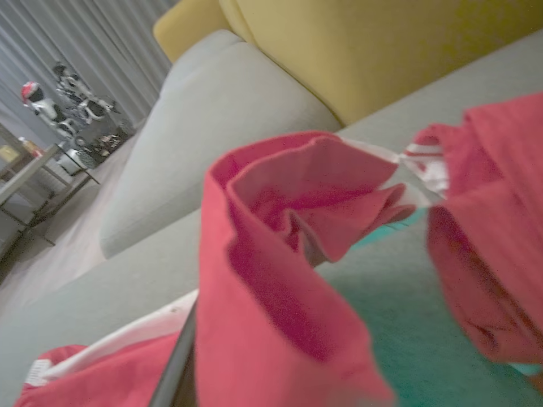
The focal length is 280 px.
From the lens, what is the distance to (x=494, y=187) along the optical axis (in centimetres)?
13.8

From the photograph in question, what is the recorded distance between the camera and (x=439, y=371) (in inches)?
4.98

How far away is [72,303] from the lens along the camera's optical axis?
0.335m

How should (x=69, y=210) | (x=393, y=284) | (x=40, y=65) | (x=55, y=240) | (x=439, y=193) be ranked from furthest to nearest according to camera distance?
(x=40, y=65), (x=69, y=210), (x=55, y=240), (x=439, y=193), (x=393, y=284)

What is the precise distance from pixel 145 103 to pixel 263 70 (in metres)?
3.186

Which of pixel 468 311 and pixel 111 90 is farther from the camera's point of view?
pixel 111 90

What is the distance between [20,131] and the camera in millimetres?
2952

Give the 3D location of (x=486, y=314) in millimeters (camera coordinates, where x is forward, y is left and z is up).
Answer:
(118, -87, -45)

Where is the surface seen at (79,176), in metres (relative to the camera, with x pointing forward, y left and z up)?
(2.981, 2.202, 0.319)

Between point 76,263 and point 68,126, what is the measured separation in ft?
7.979

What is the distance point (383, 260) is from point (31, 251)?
2703 millimetres

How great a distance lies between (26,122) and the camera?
3.137 m

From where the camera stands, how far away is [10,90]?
2.966 meters

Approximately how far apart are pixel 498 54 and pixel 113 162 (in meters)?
2.923

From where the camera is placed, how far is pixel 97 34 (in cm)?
294.0

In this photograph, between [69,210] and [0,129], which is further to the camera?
[0,129]

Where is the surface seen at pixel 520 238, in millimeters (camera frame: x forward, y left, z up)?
(117, -97, -14)

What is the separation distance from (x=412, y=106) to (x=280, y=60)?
62.5cm

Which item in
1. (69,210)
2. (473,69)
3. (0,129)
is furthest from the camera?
(0,129)

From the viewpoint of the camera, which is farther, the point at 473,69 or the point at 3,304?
the point at 3,304

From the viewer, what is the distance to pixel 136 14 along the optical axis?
9.653 ft

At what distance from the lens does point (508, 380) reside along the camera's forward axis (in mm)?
115

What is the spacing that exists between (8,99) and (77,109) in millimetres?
1014
